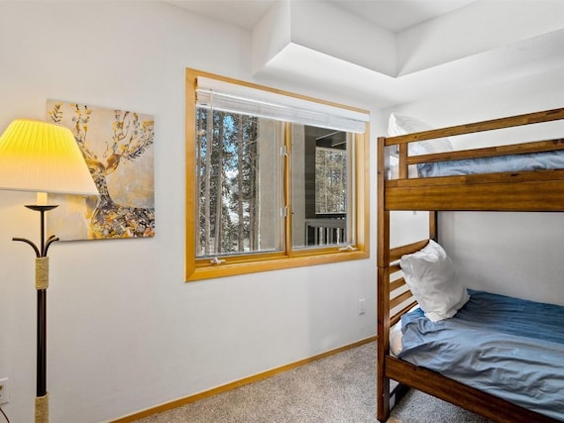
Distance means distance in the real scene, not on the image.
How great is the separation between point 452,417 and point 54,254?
235 cm

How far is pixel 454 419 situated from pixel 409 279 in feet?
2.62

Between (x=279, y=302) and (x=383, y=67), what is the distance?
186 cm

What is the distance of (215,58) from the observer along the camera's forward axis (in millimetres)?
1977

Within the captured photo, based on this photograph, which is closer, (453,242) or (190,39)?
(190,39)

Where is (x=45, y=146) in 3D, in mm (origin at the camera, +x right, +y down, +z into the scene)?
(-918, -253, 1146)

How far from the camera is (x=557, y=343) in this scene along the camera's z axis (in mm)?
1566

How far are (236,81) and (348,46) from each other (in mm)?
766

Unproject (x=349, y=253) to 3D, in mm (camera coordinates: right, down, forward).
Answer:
(594, 369, 2752)

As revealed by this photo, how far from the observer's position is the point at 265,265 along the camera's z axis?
2.22 metres

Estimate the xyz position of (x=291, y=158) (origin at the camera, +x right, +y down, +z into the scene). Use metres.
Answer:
(0.08, -0.43, 2.45)

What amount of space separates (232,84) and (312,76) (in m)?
0.59

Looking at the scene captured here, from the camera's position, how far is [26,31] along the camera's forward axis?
56.0 inches

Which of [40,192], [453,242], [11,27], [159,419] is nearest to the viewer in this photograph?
[40,192]

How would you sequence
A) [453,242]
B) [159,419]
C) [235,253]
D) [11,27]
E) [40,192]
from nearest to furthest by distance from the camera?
[40,192]
[11,27]
[159,419]
[235,253]
[453,242]

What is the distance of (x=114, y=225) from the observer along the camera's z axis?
165 cm

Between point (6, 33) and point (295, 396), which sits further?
point (295, 396)

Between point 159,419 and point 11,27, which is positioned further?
point 159,419

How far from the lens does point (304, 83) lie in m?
2.34

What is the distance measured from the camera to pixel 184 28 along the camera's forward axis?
186 cm

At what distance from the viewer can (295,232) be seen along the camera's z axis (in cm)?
251

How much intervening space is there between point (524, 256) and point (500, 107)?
110cm

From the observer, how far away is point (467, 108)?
251 cm
